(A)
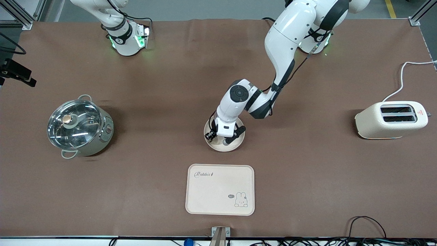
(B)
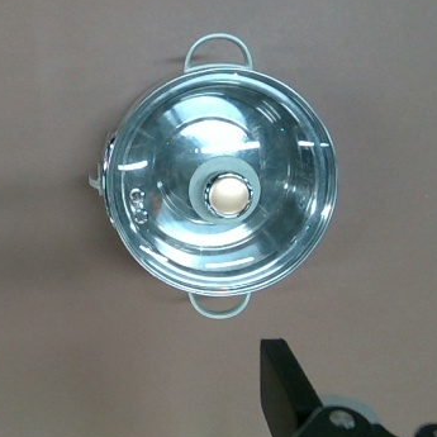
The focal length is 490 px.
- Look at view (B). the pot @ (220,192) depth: 0.46 m
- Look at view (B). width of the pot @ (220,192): 0.24 m
